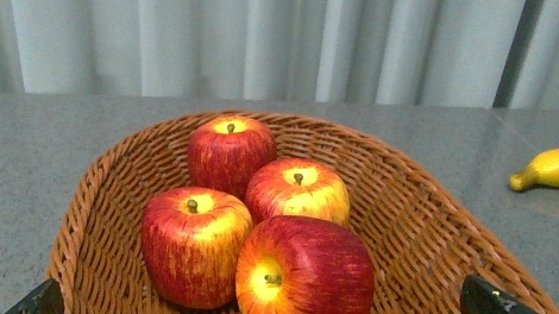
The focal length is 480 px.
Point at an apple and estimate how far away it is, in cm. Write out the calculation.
Position in the image: (306, 277)
Opposite edges: (235, 274), (373, 291)
Size in the image = sqrt((373 - 235)^2 + (291 - 274)^2) = 139 px
Actual size ≈ 7.0 cm
Depth = focal length * actual size / size in the image = 480 * 7.0 / 139 = 24.2 cm
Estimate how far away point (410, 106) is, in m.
0.64
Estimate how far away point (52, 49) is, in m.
0.63
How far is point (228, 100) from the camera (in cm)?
65.8
